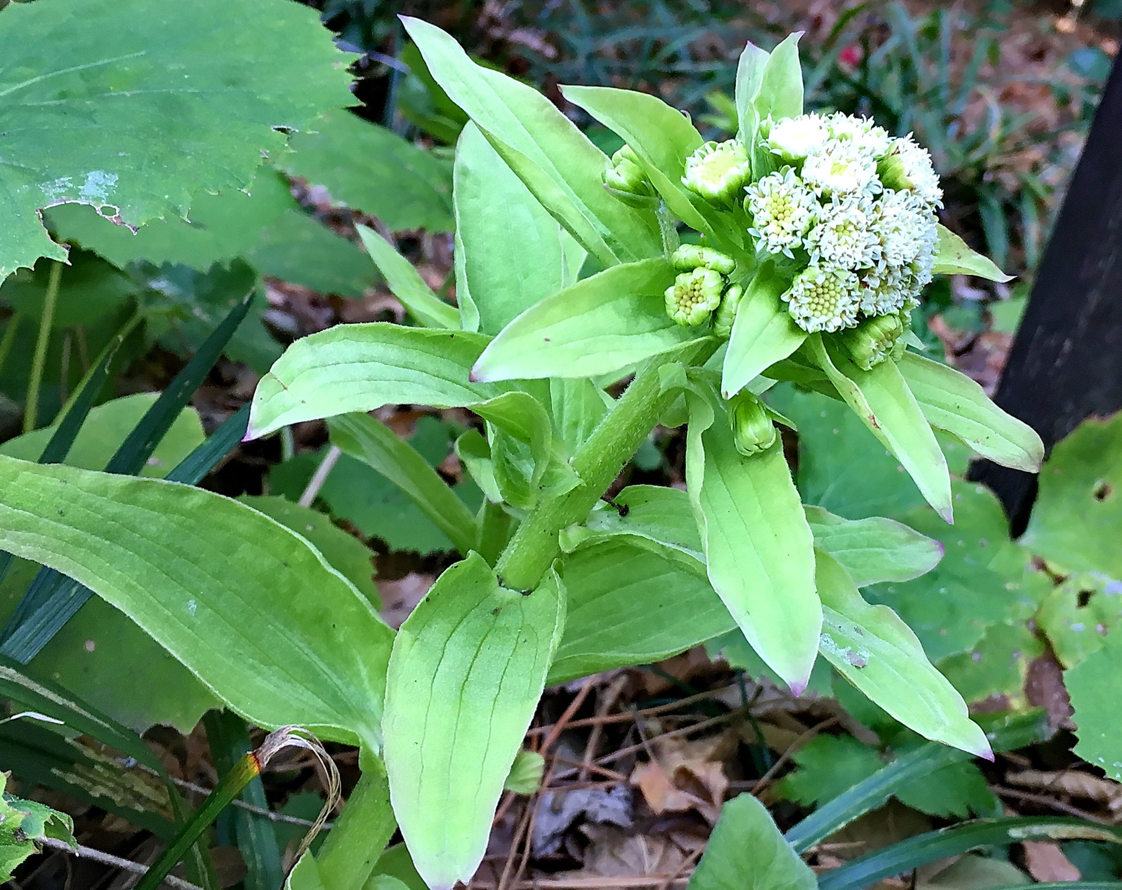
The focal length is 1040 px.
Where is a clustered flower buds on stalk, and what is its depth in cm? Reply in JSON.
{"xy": [826, 225], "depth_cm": 10.6}
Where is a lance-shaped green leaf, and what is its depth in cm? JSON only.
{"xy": [465, 708], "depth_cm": 11.6}
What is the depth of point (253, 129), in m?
0.14
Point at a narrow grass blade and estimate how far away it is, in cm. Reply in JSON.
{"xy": [907, 774], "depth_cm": 14.9}
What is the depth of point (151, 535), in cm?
11.9
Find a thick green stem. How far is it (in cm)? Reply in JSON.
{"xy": [591, 475], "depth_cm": 12.4}
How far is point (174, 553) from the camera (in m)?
0.12
